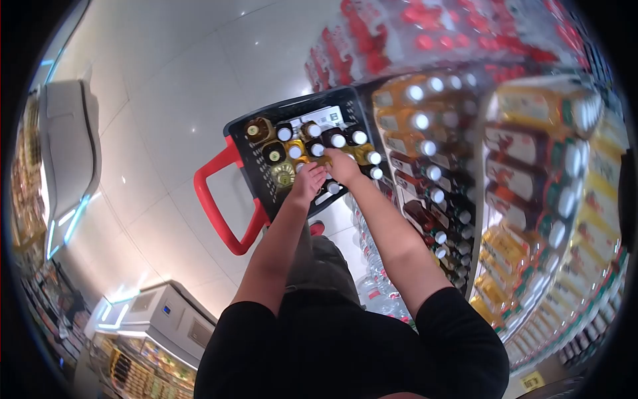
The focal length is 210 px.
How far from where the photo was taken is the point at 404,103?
497mm

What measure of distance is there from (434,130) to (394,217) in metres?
0.356

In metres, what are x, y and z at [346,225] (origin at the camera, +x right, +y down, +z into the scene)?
(0.154, 0.160, 1.408)

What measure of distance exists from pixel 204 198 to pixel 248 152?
0.298 meters

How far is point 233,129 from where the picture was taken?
0.529 meters

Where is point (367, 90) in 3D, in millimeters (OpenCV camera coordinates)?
(205, -520, 839)

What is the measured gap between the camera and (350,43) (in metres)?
0.445

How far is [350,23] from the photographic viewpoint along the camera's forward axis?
374 mm

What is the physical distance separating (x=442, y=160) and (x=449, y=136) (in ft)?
0.323

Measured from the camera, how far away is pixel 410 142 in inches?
21.60

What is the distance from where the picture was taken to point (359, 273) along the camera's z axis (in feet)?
5.393

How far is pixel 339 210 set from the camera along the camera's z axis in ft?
4.398

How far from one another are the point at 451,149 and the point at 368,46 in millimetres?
376

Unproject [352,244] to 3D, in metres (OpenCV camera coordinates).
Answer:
(0.212, 0.313, 1.479)

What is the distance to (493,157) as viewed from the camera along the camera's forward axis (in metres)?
0.294

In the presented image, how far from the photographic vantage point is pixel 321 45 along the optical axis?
2.029ft
